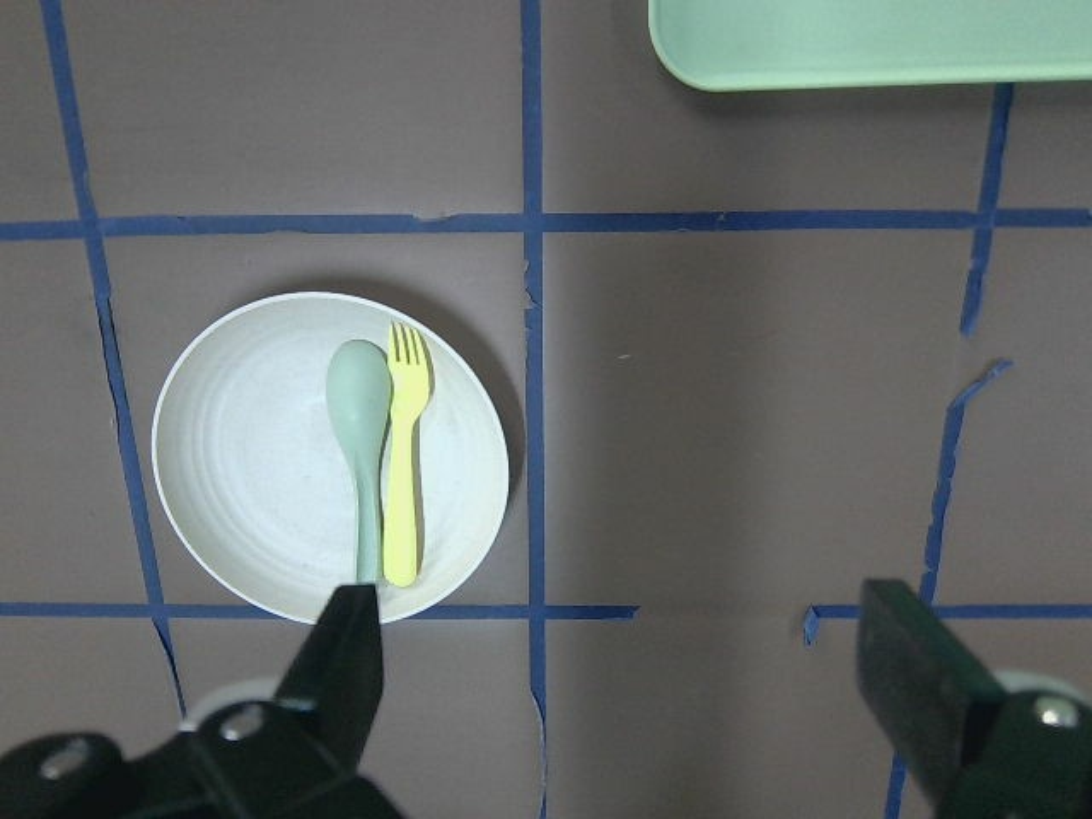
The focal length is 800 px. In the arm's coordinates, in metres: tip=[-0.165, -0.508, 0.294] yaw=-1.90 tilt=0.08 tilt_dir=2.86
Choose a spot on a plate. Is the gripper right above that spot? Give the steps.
Plate: pixel (238, 480)
Spot straight below the gripper: (589, 327)
Offset right in the picture ≈ -0.207 m
Offset up in the picture ≈ -0.088 m
Picture right, in the arm's axes = (cos(yaw), sin(yaw)) = (cos(-1.90), sin(-1.90)) = (-0.323, -0.946)
Picture up, in the arm's axes = (-sin(yaw), cos(yaw)) = (0.946, -0.323)
Move = offset right * picture right + offset up * picture up = -0.207 * (-0.323, -0.946) + (-0.088) * (0.946, -0.323) = (-0.016, 0.224) m
Goal = tip + move = (-0.165, -0.508) + (-0.016, 0.224) = (-0.181, -0.284) m
Distance to move = sqrt((-0.016)^2 + 0.224^2) = 0.225 m
Lined up (within 0.02 m)? 0.225 >= 0.02, so no
